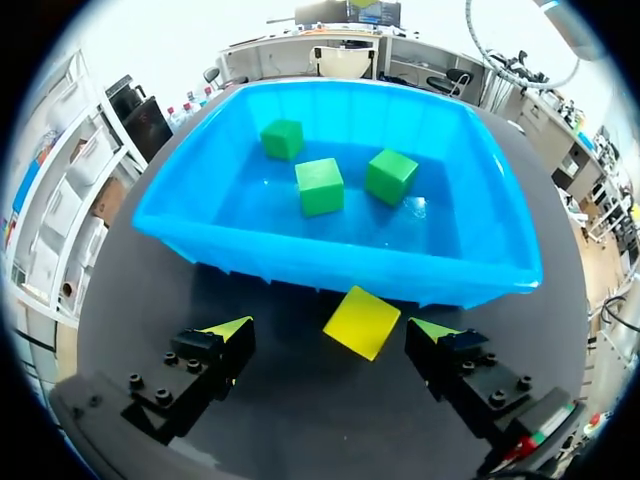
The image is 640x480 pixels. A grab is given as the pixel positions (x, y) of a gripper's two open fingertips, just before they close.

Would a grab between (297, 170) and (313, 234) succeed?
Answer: Yes

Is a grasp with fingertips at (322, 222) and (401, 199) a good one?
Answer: No

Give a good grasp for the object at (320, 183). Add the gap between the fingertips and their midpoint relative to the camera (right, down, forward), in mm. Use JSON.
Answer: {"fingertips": [[286, 202], [352, 188]], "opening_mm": 53, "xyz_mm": [-7, -38, 160]}

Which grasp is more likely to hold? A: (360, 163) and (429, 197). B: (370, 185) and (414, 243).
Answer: A

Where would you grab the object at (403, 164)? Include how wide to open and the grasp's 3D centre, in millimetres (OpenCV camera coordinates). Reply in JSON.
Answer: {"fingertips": [[362, 170], [417, 201]], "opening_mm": 53, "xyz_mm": [49, -48, 163]}

